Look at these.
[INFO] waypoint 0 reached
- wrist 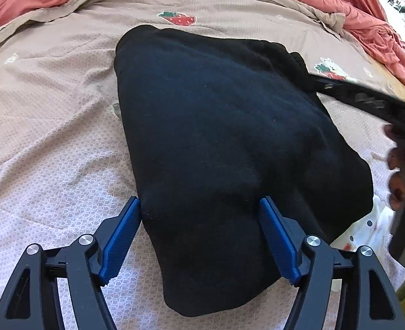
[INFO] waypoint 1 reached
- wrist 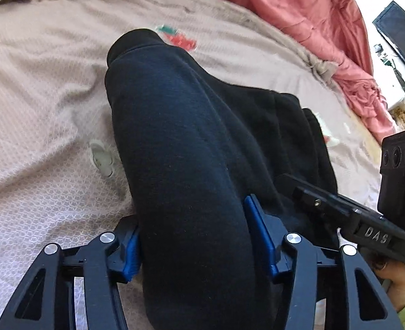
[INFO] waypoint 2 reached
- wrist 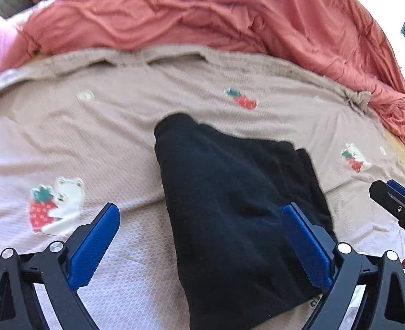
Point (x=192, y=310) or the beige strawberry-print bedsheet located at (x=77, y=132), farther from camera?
The beige strawberry-print bedsheet located at (x=77, y=132)
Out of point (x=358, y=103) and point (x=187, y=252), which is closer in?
Point (x=187, y=252)
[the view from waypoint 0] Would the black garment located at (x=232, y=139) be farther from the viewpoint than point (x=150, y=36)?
No
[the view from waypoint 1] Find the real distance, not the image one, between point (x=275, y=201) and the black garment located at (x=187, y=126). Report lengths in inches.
3.2 in
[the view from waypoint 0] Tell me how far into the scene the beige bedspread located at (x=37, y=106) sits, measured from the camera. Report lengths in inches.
6.6 in
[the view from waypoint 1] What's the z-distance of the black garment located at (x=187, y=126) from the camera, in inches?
3.8 in
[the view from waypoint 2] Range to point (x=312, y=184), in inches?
9.7 in
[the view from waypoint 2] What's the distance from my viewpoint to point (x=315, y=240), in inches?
3.0 in
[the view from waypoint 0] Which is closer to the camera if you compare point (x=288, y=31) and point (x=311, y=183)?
Point (x=311, y=183)
